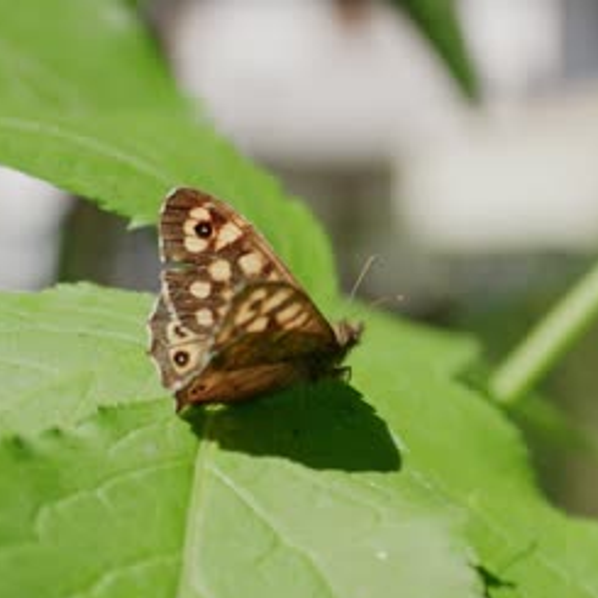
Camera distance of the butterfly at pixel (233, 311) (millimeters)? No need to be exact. 250 millimeters
